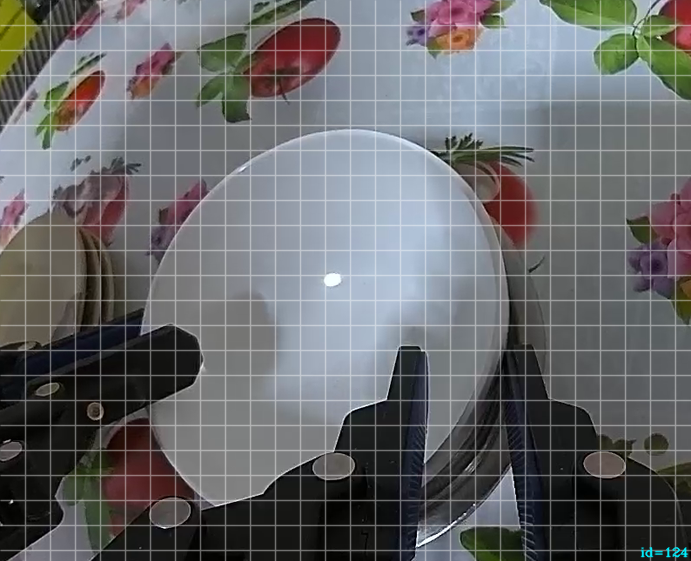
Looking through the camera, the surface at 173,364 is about 14.8 centimetres away.
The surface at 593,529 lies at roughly 6.7 centimetres from the camera.
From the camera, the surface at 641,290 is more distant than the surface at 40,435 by 6.1 centimetres.
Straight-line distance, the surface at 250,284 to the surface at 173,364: 4.2 centimetres.
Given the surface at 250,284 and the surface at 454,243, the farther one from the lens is the surface at 250,284.
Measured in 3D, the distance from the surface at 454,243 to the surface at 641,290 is 7.5 centimetres.
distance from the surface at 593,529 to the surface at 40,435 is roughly 11.1 centimetres
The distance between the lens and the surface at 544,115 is 21.0 centimetres.
